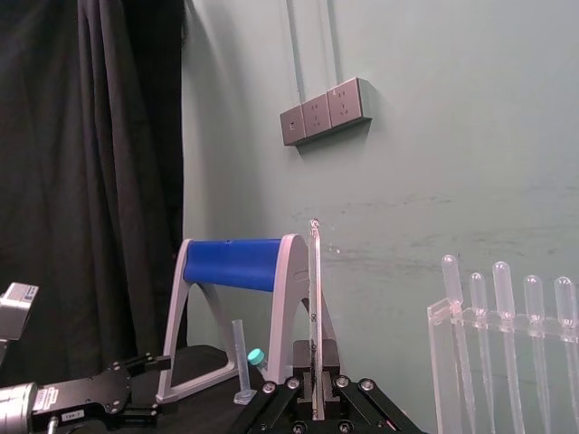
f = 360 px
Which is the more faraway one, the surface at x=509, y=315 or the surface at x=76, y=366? surface at x=76, y=366
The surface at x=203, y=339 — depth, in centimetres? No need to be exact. 143
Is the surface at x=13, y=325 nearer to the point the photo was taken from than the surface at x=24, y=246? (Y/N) Y
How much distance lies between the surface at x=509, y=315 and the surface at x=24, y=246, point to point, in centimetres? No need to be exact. 127
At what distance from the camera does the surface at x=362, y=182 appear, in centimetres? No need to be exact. 82
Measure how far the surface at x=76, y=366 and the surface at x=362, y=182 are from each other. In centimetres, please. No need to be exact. 103
